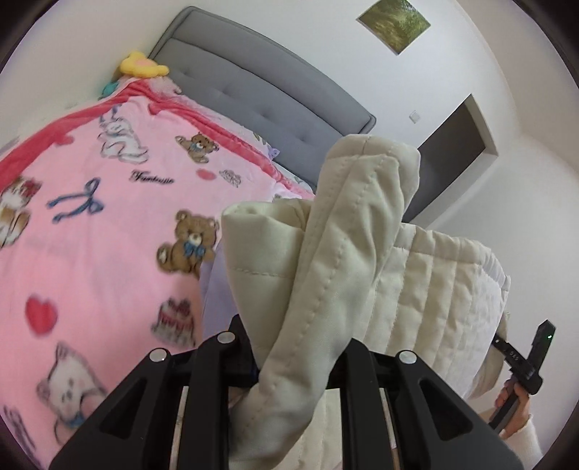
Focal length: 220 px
[request] What's the camera's distance to pixel (403,207)?
[reply] ~79 millimetres
[request] What's the distance to pixel (335,55) from the camera position?
[reply] ~1054 millimetres
[request] Tell me how much more distant pixel (145,279) is than pixel (380,349).
[reply] ~260 millimetres
